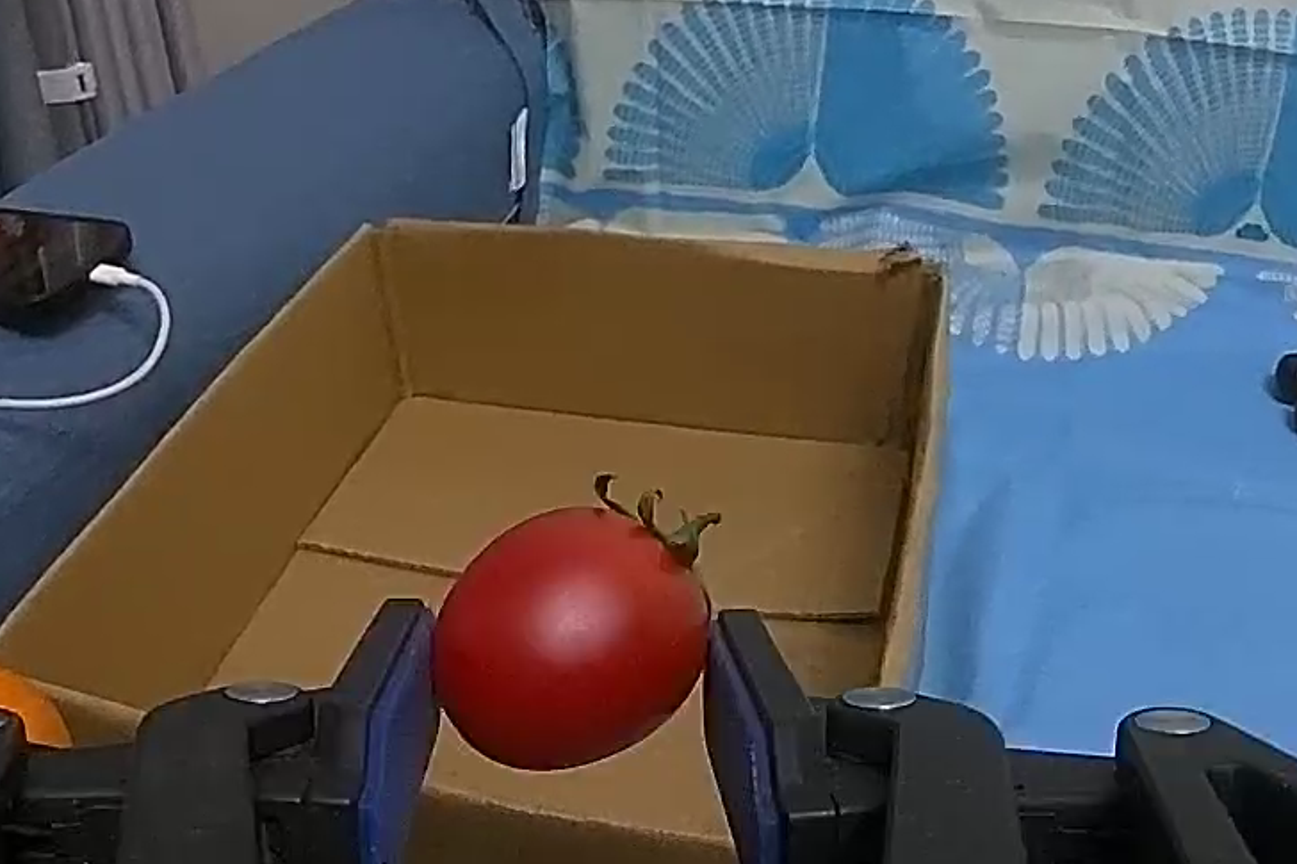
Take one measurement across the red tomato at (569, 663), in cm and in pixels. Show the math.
True size ≈ 2.8 cm
Endpoints: (566, 766), (576, 508)
Size in the image = √((576 - 566)² + (766 - 508)²) = 258 px
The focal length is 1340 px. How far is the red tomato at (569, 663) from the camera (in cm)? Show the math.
Distance = focal length × true size / size in the image = 1340 × 2.8 / 258 = 14.5 cm
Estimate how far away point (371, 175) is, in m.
0.753
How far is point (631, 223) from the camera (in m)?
0.933
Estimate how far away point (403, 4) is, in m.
0.929
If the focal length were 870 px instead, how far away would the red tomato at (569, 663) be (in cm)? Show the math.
Distance = focal length × true size / size in the image = 870 × 2.8 / 258 = 9.4 cm
